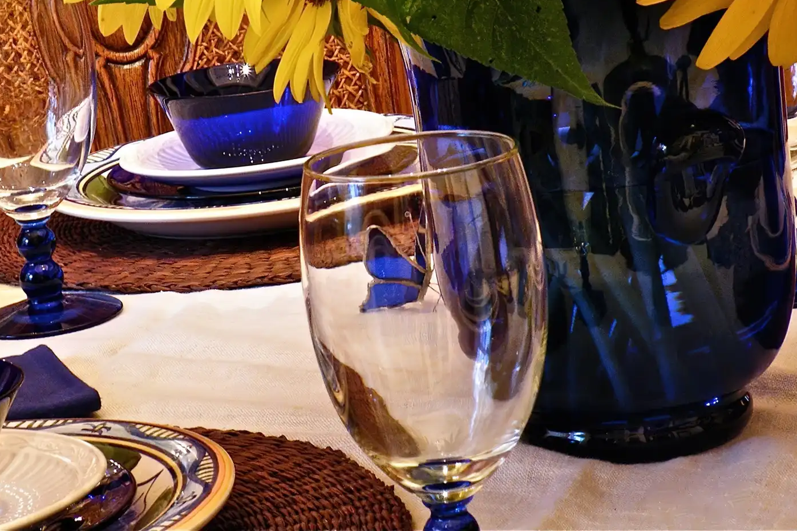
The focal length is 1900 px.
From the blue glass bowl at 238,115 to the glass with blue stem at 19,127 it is 18.4 cm.
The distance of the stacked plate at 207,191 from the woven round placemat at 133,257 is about 7.4 cm.
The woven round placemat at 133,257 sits 115.4 cm from the camera.
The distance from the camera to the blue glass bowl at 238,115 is 119.8 cm.
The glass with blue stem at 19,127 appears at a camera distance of 105.2 cm.
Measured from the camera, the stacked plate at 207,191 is 120.3 cm away.
